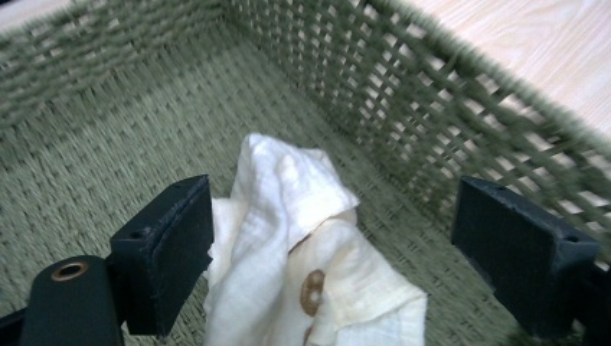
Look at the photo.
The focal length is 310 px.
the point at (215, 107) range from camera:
25.7 cm
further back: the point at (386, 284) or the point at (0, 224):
the point at (0, 224)
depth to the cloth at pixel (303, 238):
17.1 cm
